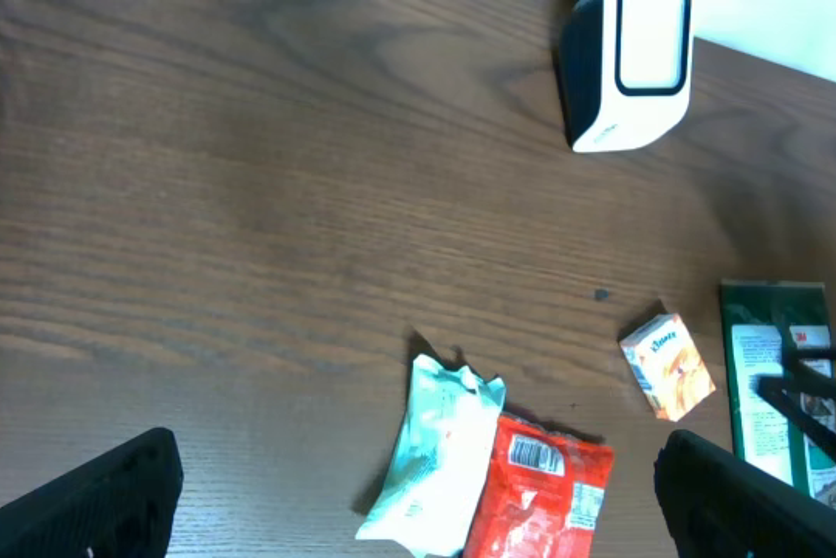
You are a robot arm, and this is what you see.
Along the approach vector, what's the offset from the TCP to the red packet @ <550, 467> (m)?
Close to 0.197 m.

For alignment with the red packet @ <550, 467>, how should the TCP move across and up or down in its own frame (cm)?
The in-plane displacement from the gripper axis to the red packet @ <550, 467> amounts to 9.9 cm to the right and 21.1 cm down.

